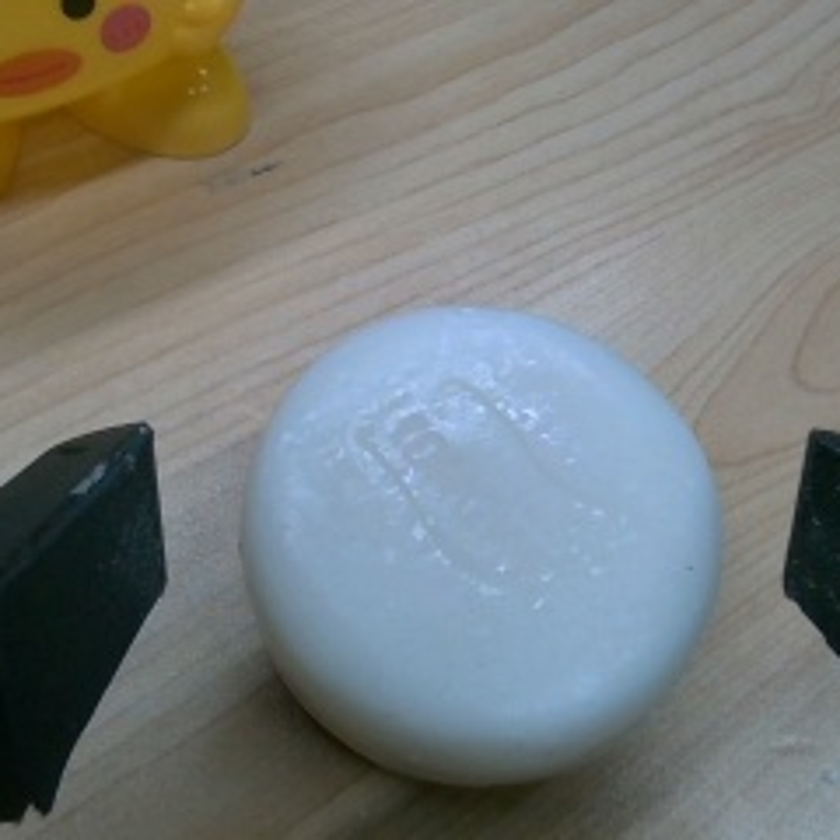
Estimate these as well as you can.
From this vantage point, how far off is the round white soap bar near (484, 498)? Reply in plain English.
Seen from the camera, the round white soap bar near (484, 498) lies at a depth of 96 mm.

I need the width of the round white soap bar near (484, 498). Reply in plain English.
To fit around the round white soap bar near (484, 498), the fingers should spread 59 mm.

